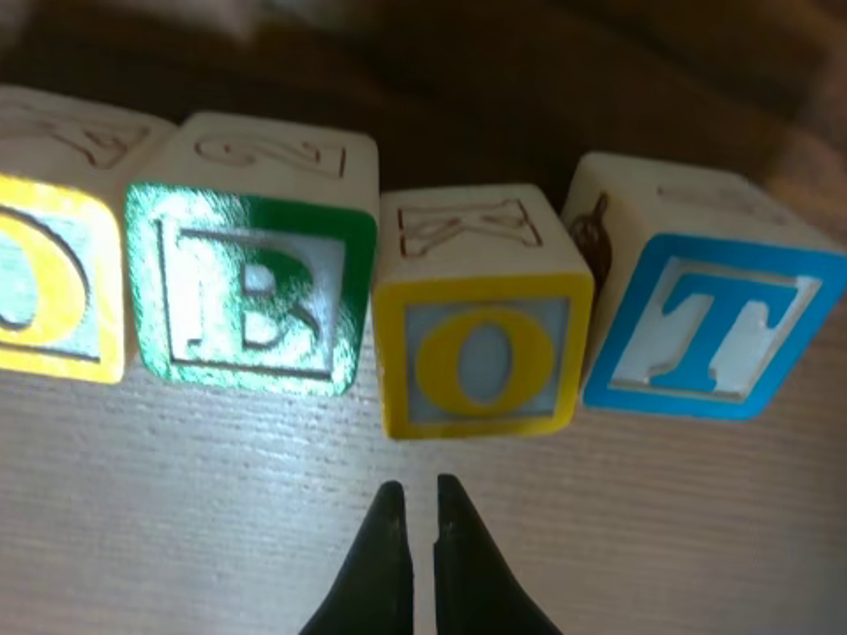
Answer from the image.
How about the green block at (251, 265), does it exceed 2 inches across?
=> No
